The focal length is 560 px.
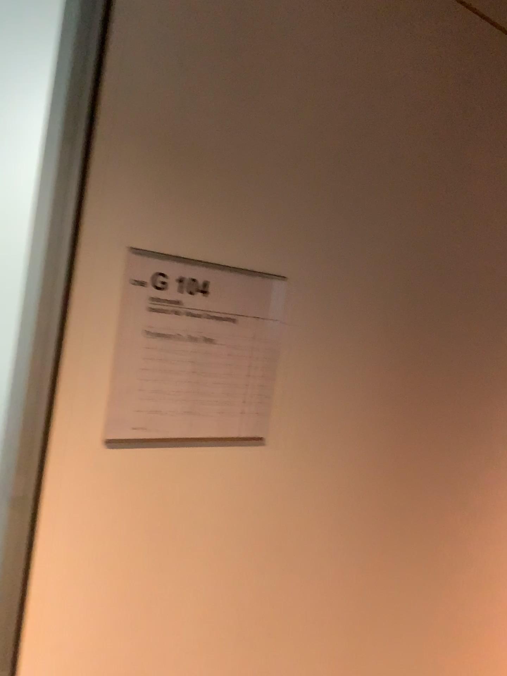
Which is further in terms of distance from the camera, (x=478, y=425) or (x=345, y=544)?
(x=478, y=425)

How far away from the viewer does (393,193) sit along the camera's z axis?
0.81m

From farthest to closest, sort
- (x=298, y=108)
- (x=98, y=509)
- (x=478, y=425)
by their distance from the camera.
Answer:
(x=478, y=425), (x=298, y=108), (x=98, y=509)

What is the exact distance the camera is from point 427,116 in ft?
2.73

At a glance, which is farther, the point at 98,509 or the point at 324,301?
the point at 324,301

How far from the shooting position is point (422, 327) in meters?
0.88

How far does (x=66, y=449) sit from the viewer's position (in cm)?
60

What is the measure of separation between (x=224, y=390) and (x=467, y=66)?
0.63 m

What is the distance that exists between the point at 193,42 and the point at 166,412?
0.41m

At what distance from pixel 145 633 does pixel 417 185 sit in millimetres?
709

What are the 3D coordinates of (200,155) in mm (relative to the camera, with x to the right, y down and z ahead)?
(-59, -199, 641)

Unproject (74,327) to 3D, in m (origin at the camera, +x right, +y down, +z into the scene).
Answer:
(-0.19, 0.00, 0.59)

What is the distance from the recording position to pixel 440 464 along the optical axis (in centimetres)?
95

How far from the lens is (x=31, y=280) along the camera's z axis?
2.06 feet

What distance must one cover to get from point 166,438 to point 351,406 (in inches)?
11.5

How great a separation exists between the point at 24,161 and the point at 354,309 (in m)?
0.46

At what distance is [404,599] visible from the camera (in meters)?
0.94

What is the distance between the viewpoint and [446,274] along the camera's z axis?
895mm

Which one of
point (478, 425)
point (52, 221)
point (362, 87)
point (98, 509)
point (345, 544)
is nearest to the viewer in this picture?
point (52, 221)

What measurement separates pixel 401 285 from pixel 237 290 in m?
0.29

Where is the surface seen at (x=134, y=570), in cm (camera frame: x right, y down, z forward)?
(-14, 28, 66)

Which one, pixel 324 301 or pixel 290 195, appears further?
pixel 324 301

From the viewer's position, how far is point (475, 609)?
1059 millimetres
